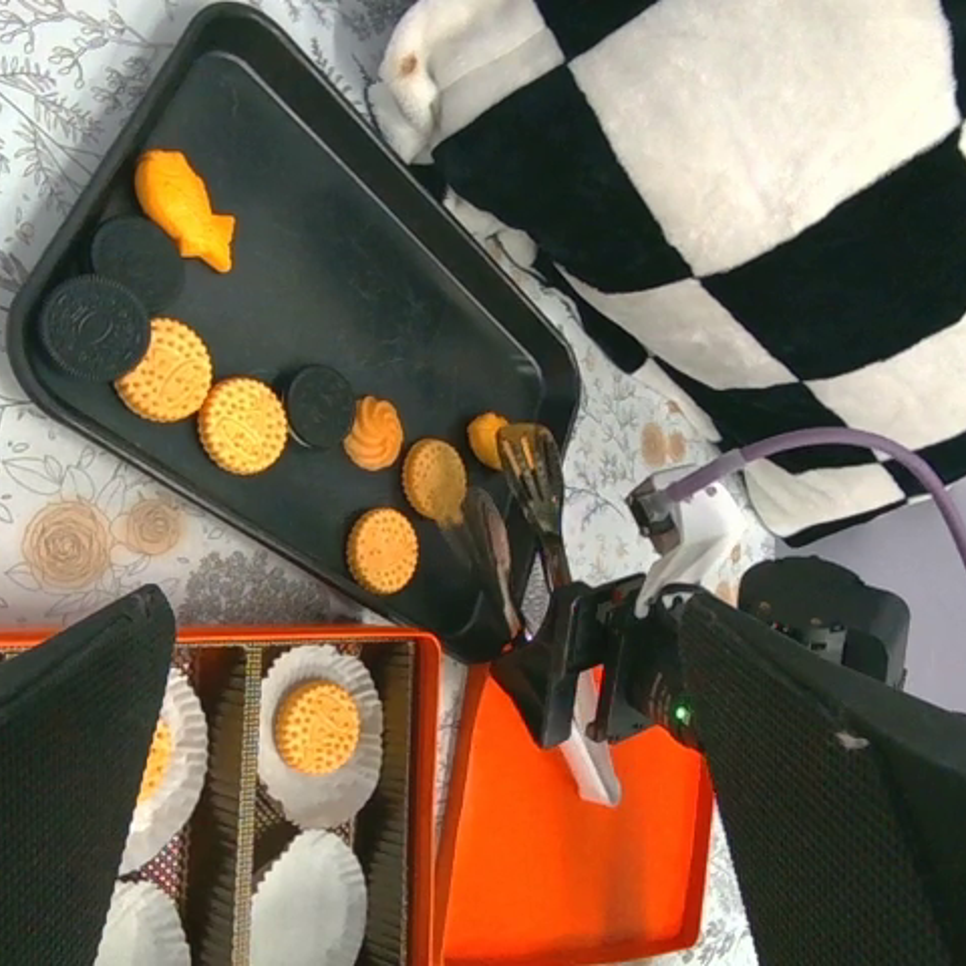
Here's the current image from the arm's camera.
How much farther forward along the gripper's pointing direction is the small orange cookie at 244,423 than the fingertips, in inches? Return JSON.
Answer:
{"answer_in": 8.7}
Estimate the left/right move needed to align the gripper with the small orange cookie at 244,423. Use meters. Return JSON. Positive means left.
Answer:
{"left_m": 0.096}
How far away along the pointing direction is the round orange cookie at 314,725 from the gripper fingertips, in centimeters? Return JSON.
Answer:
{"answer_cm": 11.3}
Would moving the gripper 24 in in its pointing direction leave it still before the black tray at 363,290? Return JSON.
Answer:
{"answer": false}
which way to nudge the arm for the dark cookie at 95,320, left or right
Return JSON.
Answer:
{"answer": "left"}
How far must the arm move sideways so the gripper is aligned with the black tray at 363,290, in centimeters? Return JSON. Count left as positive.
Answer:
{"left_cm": 4.4}
